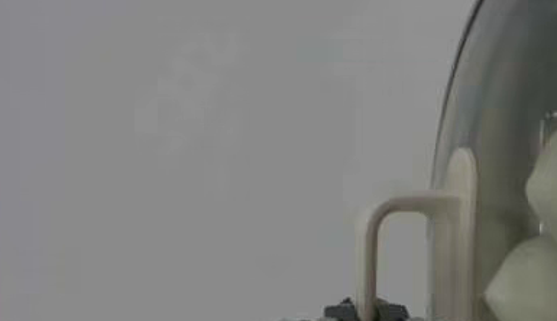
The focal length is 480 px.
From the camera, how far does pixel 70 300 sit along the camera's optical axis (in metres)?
0.52

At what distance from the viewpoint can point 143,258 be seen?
0.50m

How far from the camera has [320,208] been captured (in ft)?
1.62

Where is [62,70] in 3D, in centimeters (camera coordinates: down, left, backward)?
(-8.8, 21.1, -51.1)

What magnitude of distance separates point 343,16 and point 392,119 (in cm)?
11.4

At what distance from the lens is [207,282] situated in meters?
0.50

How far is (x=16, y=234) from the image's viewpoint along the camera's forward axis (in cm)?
52.2

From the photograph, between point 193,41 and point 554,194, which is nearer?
point 554,194

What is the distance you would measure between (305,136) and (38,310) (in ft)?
1.08

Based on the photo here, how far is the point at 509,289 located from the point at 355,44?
29.7 centimetres

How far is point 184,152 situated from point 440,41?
0.28m

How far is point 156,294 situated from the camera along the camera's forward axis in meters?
0.50

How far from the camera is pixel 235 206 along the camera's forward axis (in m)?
0.49

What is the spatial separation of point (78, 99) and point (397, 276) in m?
0.37

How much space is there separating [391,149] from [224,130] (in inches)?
6.73

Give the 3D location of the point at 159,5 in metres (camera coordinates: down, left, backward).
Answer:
(-0.151, 0.114, -0.497)

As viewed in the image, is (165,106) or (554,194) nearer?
(554,194)

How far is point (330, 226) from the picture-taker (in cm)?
49.5

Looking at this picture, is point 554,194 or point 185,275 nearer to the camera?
point 554,194

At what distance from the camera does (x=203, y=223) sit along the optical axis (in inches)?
19.58

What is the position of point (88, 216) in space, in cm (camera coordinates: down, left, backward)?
(5.8, 19.0, -51.1)
